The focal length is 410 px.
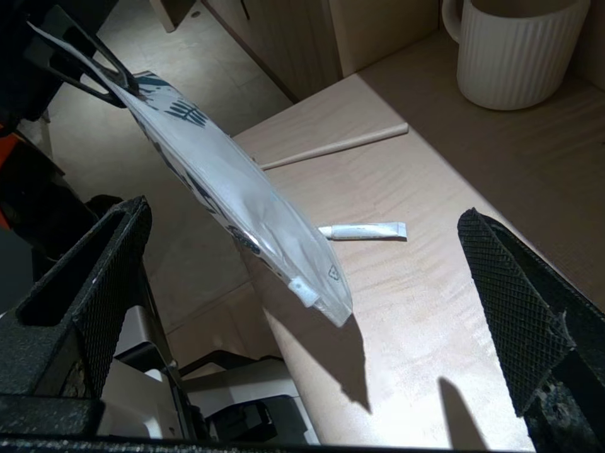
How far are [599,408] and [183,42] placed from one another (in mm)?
2377

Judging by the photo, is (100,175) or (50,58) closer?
(50,58)

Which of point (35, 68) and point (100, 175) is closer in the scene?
point (35, 68)

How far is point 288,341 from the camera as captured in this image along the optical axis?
337 mm

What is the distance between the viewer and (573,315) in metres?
0.082

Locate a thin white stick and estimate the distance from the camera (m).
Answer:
(333, 146), 0.424 m

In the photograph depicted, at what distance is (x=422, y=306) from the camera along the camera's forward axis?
0.323 m

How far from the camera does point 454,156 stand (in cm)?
39.2

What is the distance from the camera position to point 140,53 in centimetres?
219.2

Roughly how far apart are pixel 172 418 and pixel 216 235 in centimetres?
98.7

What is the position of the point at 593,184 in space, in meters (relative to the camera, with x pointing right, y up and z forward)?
(0.237, 0.035, 0.350)

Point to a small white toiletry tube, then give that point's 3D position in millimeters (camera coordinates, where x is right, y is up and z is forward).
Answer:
(365, 231), at (54, -5, 360)

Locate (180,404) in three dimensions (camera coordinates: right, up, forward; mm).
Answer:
(-137, -200, 447)

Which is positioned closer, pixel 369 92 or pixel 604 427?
pixel 604 427

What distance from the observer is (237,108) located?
5.514 ft

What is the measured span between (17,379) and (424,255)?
31.9 cm

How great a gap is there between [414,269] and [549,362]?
261mm

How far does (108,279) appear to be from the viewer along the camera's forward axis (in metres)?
0.088

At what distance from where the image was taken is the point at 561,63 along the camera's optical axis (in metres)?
0.370

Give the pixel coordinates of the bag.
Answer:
[239,189]
